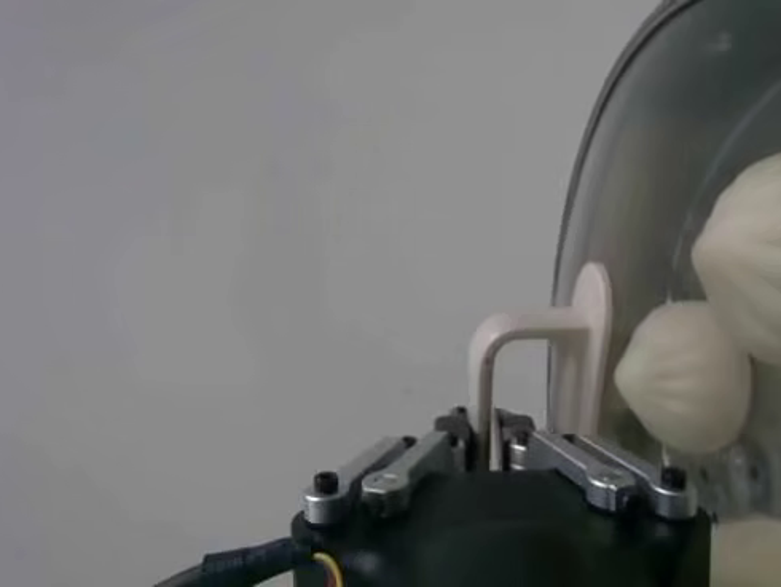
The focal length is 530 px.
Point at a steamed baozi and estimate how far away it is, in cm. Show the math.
Pixel: (682, 375)
Edge pixels: (642, 320), (732, 440)
Apparent size = √((732 − 642)² + (440 − 320)²) = 150 px
Actual size ≈ 6.9 cm
Depth = focal length × actual size ÷ apparent size = 530 × 6.9 ÷ 150 = 24.4 cm
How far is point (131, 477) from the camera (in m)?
0.54
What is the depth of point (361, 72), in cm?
50.0
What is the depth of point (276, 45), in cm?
49.2
